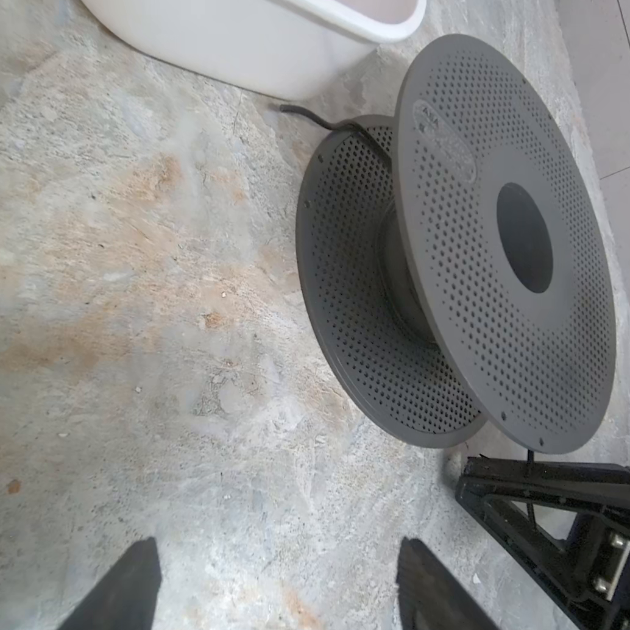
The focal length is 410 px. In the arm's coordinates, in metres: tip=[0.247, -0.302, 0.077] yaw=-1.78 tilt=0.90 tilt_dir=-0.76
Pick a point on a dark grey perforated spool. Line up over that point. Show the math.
Dark grey perforated spool: at (397, 376)
Spot straight below the gripper: (168, 520)
Error right in the image ~ 0.126 m
Error up in the image ~ 0.058 m
Image right, in the arm's axes = (cos(yaw), sin(yaw)) = (cos(-1.78), sin(-1.78)) = (-0.208, -0.978)
Image up, in the arm's axes = (-sin(yaw), cos(yaw)) = (0.978, -0.208)
Move = error right * image right + error up * image up = 0.126 * (-0.208, -0.978) + 0.058 * (0.978, -0.208) = (0.031, -0.135) m
Goal = tip + move = (0.247, -0.302) + (0.031, -0.135) = (0.278, -0.437) m
Length of the move = sqrt(0.031**2 + (-0.135)**2) = 0.139 m
Lined up before moving (within 0.02 m)? 0.139 >= 0.02, so no
